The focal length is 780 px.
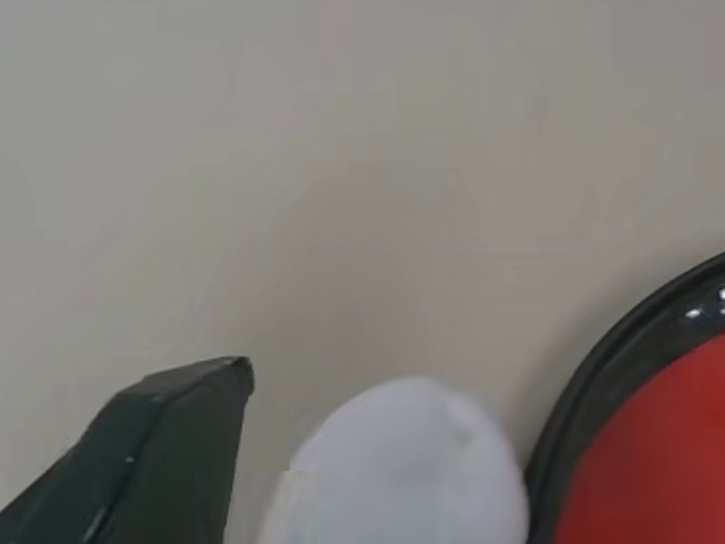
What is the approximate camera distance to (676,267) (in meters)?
0.169

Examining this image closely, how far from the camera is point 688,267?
0.168m

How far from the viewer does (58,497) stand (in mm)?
67

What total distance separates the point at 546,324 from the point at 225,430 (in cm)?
9.1

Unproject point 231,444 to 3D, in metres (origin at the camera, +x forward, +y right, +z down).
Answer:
(0.096, -0.016, 0.021)

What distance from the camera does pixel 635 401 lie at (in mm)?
142

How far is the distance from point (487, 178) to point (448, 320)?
4.6 cm

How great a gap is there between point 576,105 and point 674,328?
84mm

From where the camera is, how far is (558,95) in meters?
0.214

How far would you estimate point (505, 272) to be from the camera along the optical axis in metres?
0.178

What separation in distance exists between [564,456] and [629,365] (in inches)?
0.99

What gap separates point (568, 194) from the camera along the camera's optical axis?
18.9 centimetres

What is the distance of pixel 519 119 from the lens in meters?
0.212

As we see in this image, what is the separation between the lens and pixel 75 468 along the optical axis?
71 mm

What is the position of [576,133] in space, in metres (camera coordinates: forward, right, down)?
(0.203, 0.056, -0.037)

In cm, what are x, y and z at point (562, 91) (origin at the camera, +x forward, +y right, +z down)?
(21.5, 5.6, -5.0)
